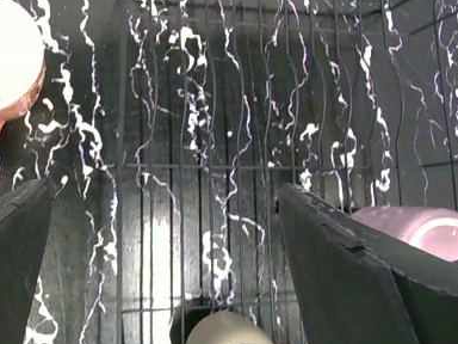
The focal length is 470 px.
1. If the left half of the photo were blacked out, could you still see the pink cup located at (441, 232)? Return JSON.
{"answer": "yes"}
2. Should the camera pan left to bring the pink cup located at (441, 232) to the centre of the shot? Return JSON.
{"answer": "no"}
